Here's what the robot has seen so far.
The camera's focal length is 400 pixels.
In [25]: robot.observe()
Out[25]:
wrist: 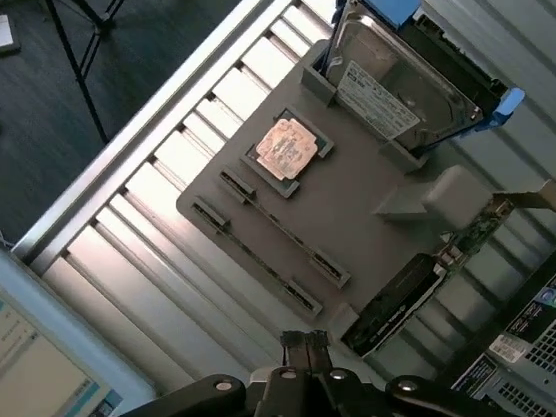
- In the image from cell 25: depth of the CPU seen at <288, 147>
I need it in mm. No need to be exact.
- Roughly 344 mm
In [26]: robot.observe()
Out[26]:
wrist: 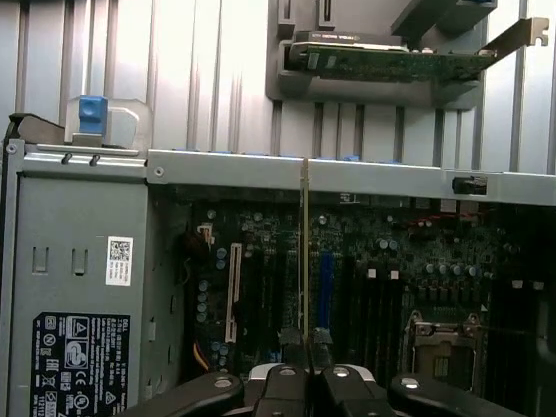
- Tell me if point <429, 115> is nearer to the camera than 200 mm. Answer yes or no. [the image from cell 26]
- No
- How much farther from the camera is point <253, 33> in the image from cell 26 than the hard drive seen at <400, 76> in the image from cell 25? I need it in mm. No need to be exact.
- 137 mm
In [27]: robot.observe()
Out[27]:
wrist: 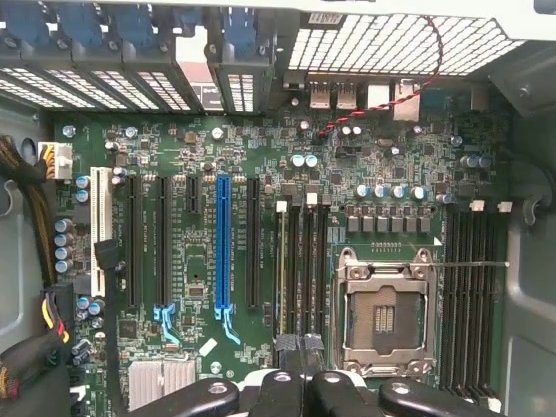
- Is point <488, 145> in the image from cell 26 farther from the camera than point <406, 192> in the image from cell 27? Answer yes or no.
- Yes
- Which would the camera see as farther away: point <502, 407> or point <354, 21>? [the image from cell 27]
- Point <502, 407>
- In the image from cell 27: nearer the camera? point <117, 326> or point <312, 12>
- Point <312, 12>
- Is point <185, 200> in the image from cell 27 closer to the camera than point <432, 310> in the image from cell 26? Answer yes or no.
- Yes
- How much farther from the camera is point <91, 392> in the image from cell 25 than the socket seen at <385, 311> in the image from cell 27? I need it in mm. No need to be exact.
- 46 mm
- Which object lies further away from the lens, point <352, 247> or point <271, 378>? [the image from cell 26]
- Point <352, 247>
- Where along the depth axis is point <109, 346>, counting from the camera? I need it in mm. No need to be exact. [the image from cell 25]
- Roughly 336 mm
